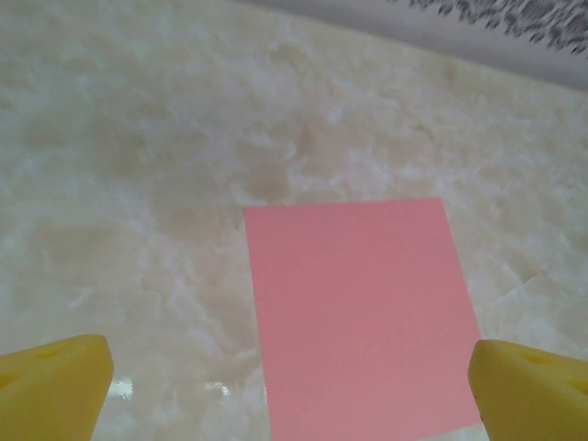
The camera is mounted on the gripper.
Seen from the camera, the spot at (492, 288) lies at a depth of 0.326 m.
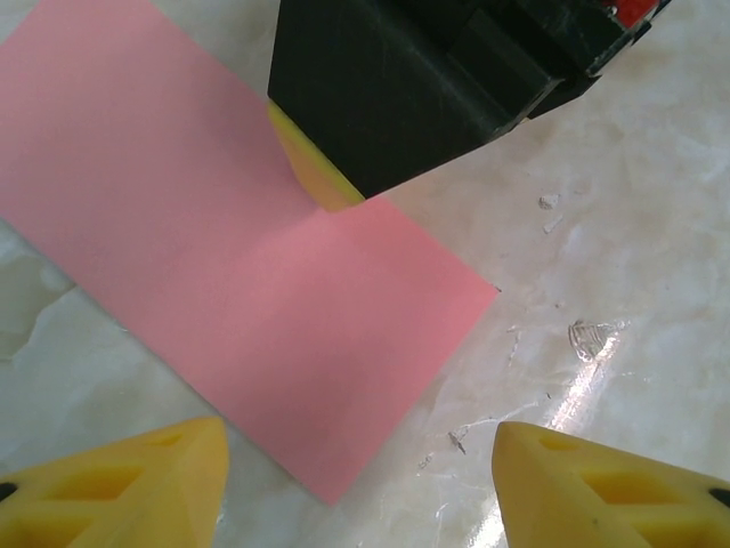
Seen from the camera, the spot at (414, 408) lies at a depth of 0.164 m.
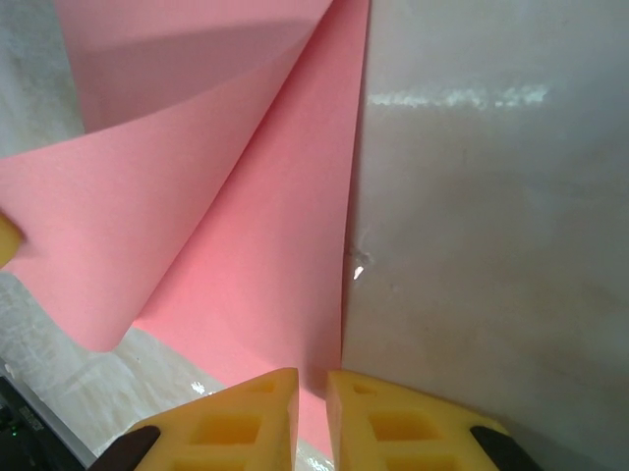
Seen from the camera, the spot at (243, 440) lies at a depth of 0.071 m.
